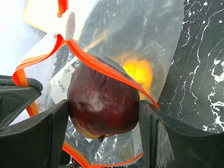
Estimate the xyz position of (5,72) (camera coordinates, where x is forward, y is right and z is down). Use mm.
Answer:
(562, -395, -41)

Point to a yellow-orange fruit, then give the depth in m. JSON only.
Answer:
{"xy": [137, 71], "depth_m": 0.311}

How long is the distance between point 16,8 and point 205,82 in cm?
61.2

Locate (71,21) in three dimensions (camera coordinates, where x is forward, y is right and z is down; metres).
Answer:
(0.081, -0.022, -0.033)

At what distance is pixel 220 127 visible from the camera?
0.25 m

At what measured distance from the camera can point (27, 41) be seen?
57.8cm

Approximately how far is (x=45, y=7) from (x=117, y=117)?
1.700 feet

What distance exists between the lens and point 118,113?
11.9cm

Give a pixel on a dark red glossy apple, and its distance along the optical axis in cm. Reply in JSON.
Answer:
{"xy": [103, 105], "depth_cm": 11.8}

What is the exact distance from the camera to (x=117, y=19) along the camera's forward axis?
0.43 meters

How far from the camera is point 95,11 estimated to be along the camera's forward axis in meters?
0.50

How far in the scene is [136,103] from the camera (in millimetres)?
129

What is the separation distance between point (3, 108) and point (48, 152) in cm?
10.5

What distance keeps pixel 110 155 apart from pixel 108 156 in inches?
0.47

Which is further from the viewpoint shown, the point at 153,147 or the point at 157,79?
the point at 157,79

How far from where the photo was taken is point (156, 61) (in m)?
0.34

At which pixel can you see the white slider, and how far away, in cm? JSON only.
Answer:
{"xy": [69, 24], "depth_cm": 8.0}

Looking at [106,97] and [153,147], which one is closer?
[153,147]

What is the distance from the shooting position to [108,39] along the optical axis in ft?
1.48
